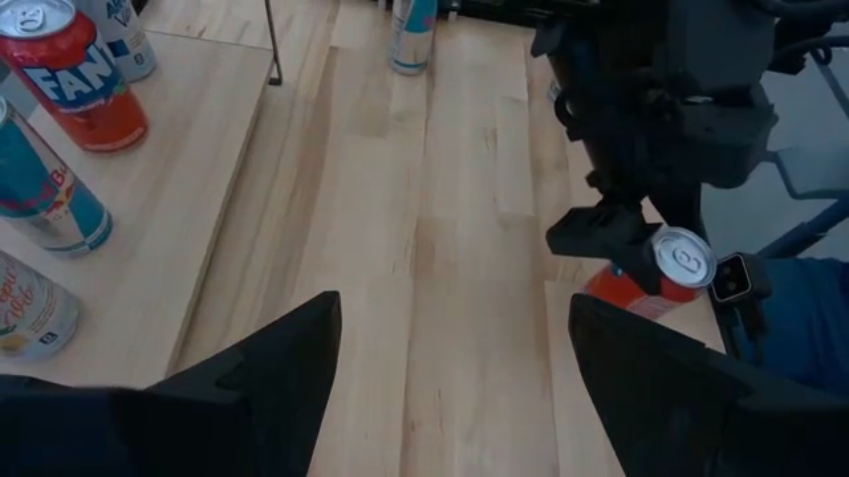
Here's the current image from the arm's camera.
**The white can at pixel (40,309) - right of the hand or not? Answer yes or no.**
No

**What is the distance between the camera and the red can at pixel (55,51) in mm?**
308 mm

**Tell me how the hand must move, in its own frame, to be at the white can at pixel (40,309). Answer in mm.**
Left by 268 mm, then down by 83 mm, then forward by 153 mm

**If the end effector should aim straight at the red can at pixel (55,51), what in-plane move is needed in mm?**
Left by 281 mm, then up by 81 mm

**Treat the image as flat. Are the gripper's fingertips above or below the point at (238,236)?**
Below

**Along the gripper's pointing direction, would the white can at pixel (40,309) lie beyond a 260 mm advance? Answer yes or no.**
No

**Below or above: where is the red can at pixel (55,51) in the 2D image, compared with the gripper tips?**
Above

